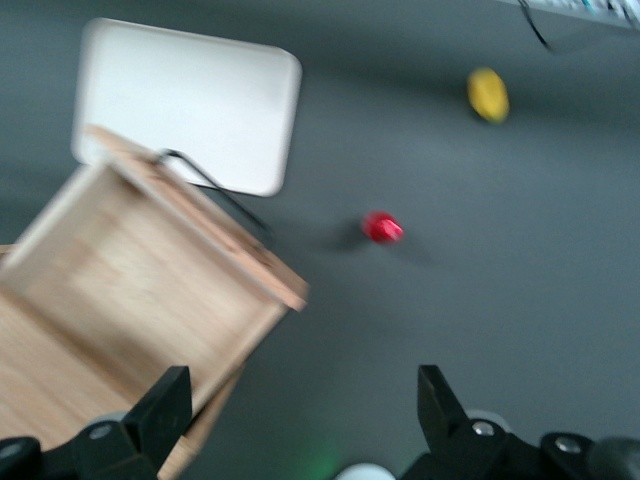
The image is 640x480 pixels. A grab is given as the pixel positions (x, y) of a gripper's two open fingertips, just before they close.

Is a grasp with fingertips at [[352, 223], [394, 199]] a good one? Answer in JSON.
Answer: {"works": false, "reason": "misses"}

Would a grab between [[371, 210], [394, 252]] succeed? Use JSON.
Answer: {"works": true}

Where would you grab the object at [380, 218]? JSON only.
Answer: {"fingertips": [[383, 253], [386, 206]]}

